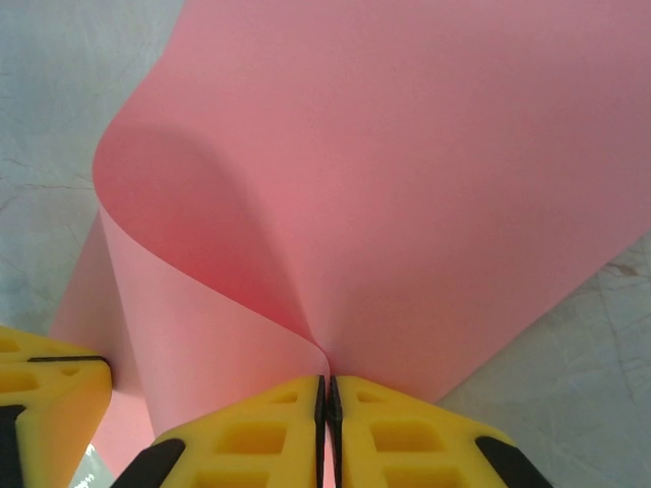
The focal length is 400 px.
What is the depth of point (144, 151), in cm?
10.2
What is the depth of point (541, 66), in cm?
6.4
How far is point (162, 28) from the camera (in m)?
0.093
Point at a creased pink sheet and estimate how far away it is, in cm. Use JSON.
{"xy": [358, 183], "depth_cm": 8.0}
